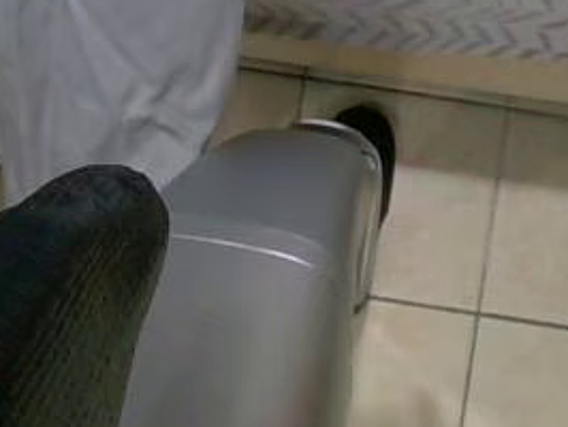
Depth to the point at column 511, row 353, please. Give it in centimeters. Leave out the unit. 74.9
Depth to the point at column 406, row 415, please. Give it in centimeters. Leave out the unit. 76.6
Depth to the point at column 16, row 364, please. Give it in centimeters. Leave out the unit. 6.6
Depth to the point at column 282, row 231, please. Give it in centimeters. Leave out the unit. 22.4
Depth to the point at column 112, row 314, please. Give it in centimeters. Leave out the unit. 8.8
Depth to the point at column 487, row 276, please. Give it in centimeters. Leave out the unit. 74.5
